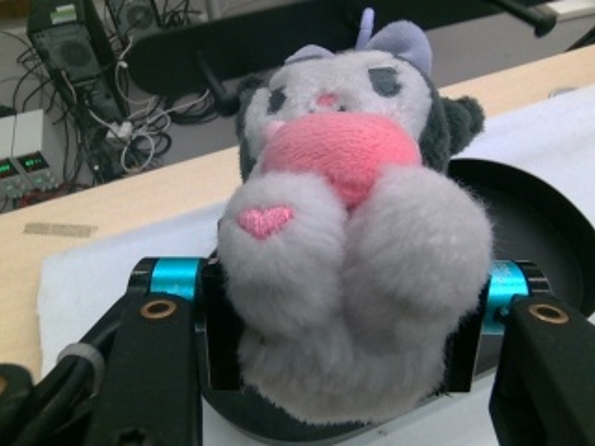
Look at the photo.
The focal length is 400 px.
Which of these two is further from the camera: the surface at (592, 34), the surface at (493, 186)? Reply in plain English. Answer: The surface at (592, 34) is further.
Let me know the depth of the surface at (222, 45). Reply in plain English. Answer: Maybe 6.0 inches.
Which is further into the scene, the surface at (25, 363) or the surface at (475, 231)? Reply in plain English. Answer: The surface at (25, 363) is further away.
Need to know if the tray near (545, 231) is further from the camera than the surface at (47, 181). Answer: no
